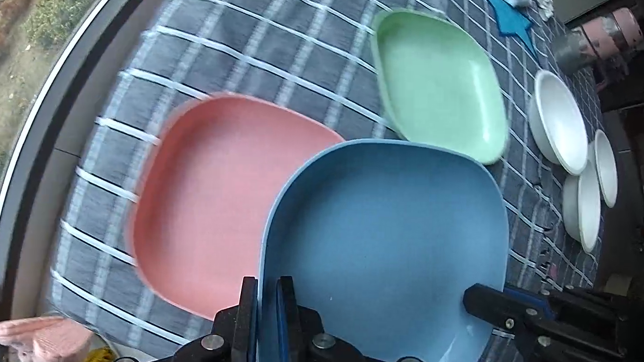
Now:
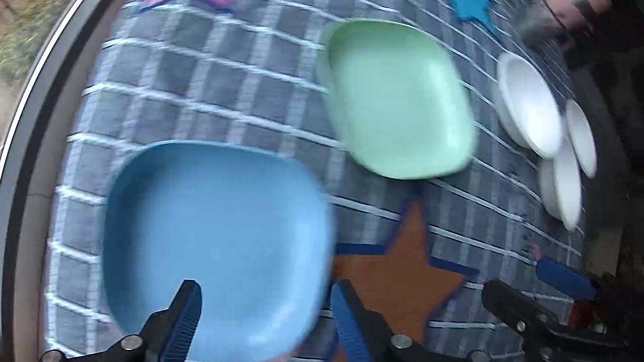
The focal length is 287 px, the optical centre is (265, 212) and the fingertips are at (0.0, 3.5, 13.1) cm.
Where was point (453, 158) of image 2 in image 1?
[487, 152]
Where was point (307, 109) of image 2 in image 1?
[355, 83]
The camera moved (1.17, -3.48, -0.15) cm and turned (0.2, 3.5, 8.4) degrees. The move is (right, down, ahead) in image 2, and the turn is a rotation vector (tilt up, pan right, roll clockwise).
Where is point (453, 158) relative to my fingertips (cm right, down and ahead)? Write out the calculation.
In image 1: (487, 152)
Lens distortion: too large to triangulate
Depth by eye ≈ 22.0 cm
Right of the camera ≈ 17.4 cm
Down from the camera ≈ -5.0 cm
From the fingertips = (right, down, depth) - fingertips = (17.4, -5.0, 22.0) - (0.0, 3.5, 13.1) = (17.4, -8.5, 8.9) cm
Is that point where the fingertips would close? no
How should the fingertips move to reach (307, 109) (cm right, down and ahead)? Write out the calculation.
In image 1: (355, 83)
Lens distortion: too large to triangulate
Depth by eye ≈ 22.4 cm
Right of the camera ≈ 3.5 cm
Down from the camera ≈ -8.5 cm
From the fingertips = (right, down, depth) - fingertips = (3.5, -8.5, 22.4) - (0.0, 3.5, 13.1) = (3.5, -12.0, 9.3) cm
Is that point where the fingertips would close? no
